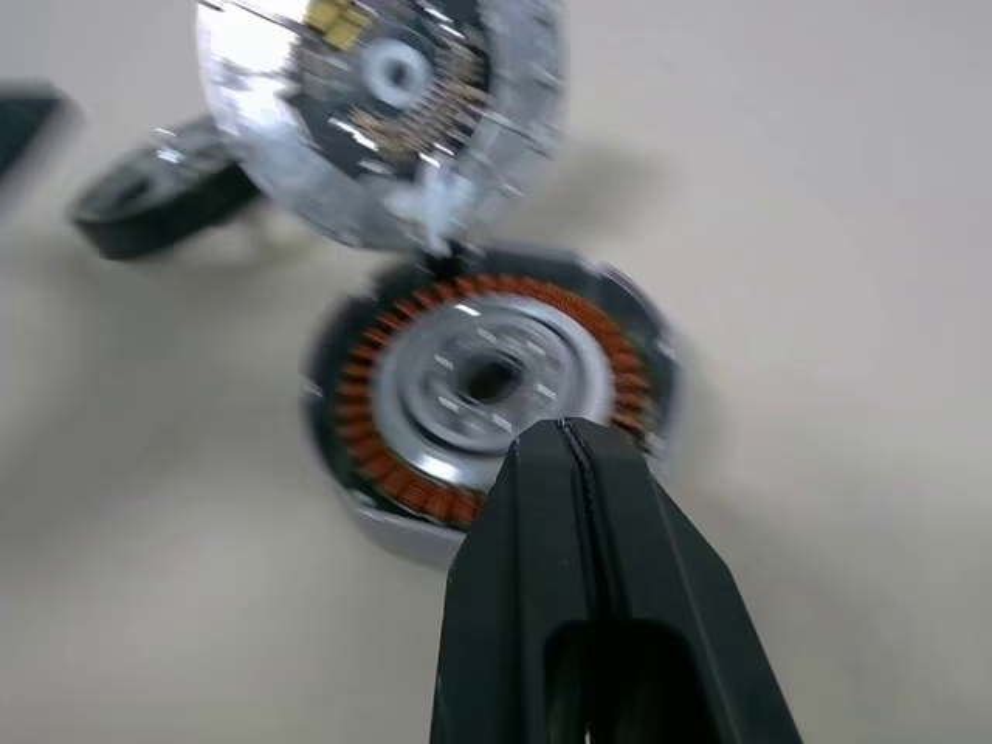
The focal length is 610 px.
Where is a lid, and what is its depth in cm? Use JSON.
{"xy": [394, 120], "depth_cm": 16.3}
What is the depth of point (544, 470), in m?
0.076
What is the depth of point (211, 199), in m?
0.189
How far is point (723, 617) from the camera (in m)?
0.060
